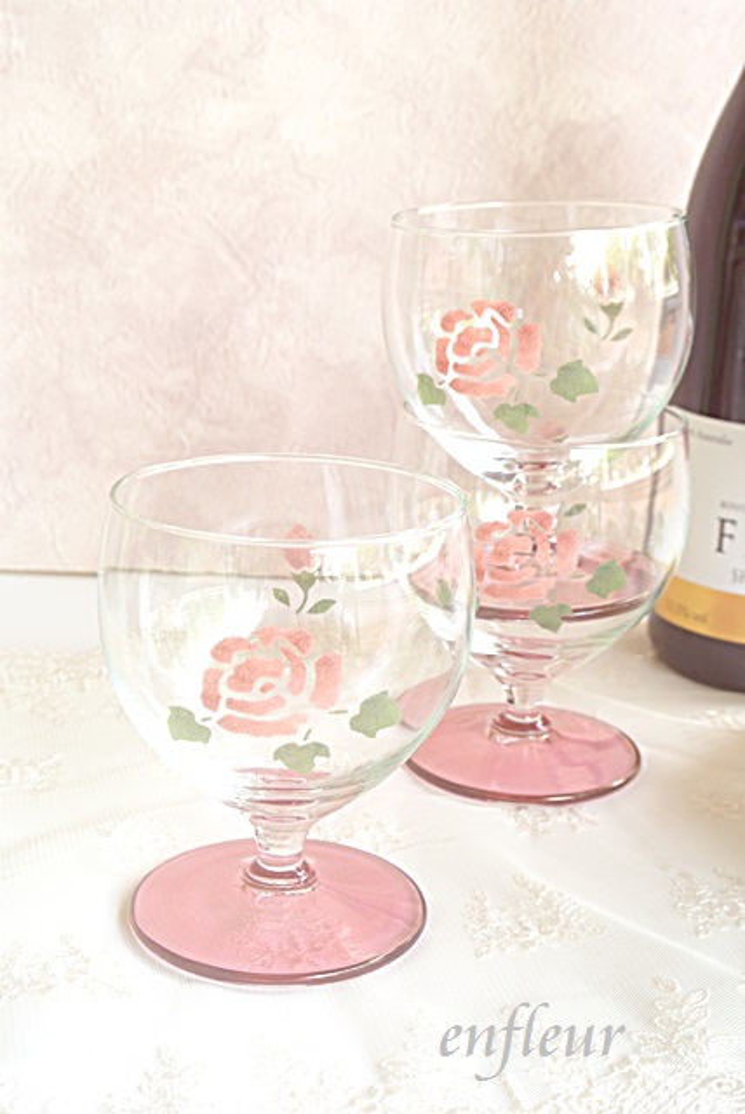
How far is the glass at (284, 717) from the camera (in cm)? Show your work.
Opposite edges: (284, 455), (284, 985)
Actual size: about 12.7 cm
Apparent size = 985 - 455 = 530 px
Focal length: about 1740 px
Distance = focal length * actual size / apparent size = 1740 * 12.7 / 530 = 41.7 cm
